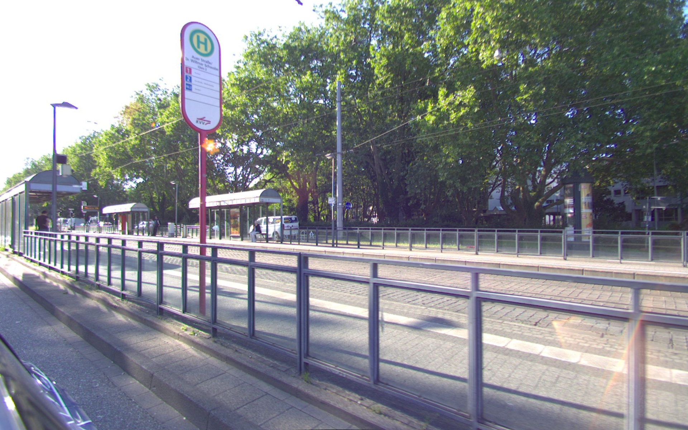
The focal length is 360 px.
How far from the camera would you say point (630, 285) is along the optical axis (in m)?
8.22

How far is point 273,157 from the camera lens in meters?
39.8

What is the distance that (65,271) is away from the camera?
328 inches

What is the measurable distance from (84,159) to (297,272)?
78843mm

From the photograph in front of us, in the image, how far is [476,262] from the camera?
1069 centimetres

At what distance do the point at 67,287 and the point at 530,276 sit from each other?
11.1m

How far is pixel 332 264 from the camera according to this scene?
13161mm

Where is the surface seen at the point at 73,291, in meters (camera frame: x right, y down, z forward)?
(-5.12, 1.46, 6.91)

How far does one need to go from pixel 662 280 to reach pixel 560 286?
2080 millimetres

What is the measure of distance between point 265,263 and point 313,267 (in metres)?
2.12

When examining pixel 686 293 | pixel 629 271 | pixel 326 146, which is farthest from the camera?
pixel 326 146

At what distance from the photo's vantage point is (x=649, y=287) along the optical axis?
8.03 metres

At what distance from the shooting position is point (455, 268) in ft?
36.4

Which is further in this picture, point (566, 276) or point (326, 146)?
point (326, 146)

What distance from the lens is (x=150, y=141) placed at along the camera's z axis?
43.0 meters

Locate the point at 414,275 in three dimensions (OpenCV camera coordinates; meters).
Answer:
(2.18, 1.73, 10.30)

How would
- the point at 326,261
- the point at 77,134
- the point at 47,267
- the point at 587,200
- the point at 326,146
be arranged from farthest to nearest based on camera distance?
the point at 77,134, the point at 326,146, the point at 587,200, the point at 326,261, the point at 47,267

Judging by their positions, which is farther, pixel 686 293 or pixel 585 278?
pixel 585 278

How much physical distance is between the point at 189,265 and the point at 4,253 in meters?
9.45

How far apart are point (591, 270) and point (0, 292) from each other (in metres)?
13.6

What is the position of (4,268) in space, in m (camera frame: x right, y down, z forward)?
(-10.28, 1.62, 11.00)

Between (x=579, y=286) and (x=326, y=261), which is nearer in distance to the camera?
(x=579, y=286)

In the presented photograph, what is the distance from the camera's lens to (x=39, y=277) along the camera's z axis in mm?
9043
